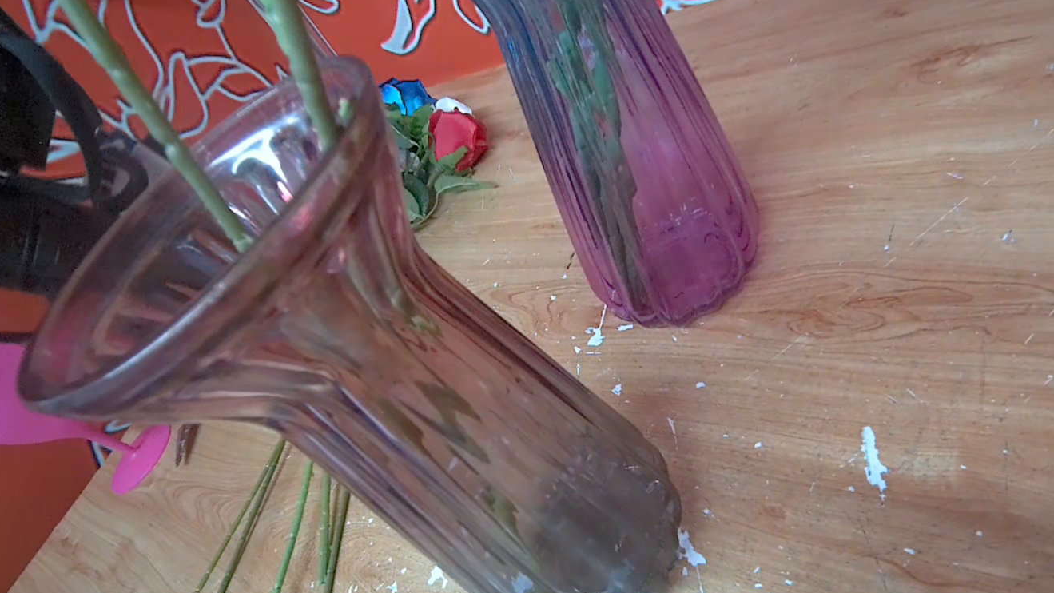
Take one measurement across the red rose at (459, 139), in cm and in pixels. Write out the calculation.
Physical size ≈ 6.1 cm
Edge pixels: (430, 121), (483, 155)
Apparent size = √((483 − 430)² + (155 − 121)²) = 63 px
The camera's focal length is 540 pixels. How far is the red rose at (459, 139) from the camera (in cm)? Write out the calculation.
Distance = focal length × physical size ÷ apparent size = 540 × 6.1 ÷ 63 = 52.3 cm
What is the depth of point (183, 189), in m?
0.153
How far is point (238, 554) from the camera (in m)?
0.400
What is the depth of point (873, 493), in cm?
23.2
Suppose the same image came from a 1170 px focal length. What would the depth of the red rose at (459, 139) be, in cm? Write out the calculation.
Distance = focal length × physical size ÷ apparent size = 1170 × 6.1 ÷ 63 = 113.3 cm
